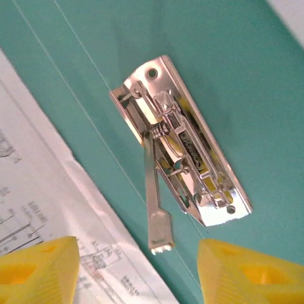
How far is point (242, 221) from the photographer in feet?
0.488

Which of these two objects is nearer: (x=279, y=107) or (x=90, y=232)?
(x=279, y=107)

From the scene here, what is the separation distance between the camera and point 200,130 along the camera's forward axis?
0.134 metres

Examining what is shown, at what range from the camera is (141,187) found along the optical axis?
0.155 metres

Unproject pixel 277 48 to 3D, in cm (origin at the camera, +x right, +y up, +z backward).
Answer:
(5.8, 4.8, -11.8)

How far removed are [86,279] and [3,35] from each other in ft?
0.585

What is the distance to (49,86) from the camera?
5.73 inches

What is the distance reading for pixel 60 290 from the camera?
0.073 meters

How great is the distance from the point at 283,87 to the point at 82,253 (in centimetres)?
16.7

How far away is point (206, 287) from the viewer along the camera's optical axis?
84 mm

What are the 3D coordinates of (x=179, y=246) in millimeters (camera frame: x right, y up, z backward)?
(18, -61, -163)

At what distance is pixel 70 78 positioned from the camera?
0.464 feet

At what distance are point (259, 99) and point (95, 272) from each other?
163mm

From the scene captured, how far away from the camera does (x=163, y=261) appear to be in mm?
169

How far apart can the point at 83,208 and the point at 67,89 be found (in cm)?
7.9

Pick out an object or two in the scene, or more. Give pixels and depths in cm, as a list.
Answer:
- folder (264,76): 12.2 cm
